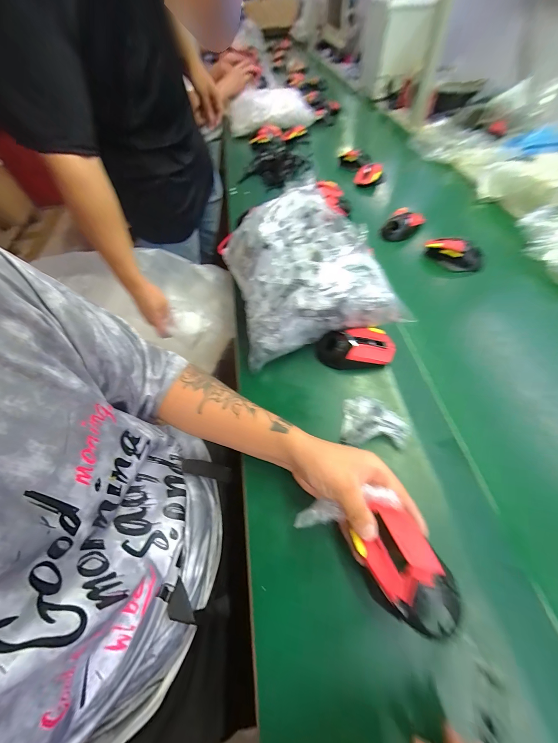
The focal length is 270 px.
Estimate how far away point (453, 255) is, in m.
0.540
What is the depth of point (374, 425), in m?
0.368
